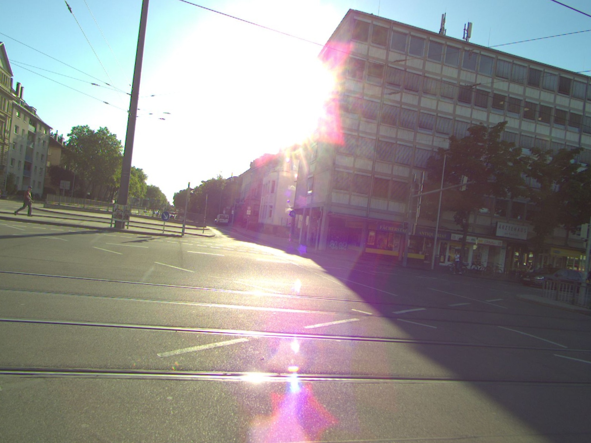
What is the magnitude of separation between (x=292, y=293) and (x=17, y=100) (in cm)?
7011

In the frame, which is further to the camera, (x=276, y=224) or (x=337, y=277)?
(x=276, y=224)

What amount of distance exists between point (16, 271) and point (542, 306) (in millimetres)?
15357

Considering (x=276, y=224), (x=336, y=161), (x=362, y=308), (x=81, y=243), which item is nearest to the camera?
(x=362, y=308)

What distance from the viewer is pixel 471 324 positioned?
819cm

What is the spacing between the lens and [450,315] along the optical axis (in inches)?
347

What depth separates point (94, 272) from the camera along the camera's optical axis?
26.3 ft

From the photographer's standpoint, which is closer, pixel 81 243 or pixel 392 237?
pixel 81 243

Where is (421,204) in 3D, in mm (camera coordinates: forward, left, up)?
(32777, -11218, 1447)

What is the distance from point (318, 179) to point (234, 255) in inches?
753

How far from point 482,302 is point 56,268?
12160 mm

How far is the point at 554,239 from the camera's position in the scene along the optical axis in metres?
36.5

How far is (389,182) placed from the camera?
3195cm

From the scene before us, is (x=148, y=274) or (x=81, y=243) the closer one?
(x=148, y=274)

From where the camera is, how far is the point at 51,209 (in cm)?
3994

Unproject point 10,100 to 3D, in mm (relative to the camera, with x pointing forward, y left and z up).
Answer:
(57346, 45143, 18443)

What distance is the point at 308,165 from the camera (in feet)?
125

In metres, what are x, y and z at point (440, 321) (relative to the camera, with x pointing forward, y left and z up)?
(8.04, -3.20, -2.12)

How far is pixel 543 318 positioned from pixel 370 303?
5304mm

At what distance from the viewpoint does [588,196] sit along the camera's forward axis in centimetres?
2734

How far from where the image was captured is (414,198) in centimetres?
2710

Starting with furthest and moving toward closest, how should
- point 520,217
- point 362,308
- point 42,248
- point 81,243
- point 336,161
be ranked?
point 520,217 → point 336,161 → point 81,243 → point 42,248 → point 362,308

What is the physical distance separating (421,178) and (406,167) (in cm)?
558
